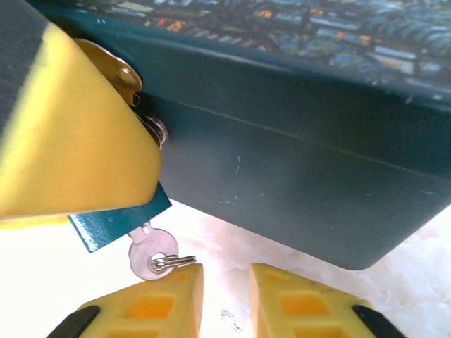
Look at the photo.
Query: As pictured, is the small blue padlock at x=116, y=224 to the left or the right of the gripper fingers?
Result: left
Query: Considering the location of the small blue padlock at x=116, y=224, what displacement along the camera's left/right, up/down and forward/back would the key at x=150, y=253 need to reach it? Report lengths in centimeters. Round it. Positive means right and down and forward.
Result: (-1, -1, -1)
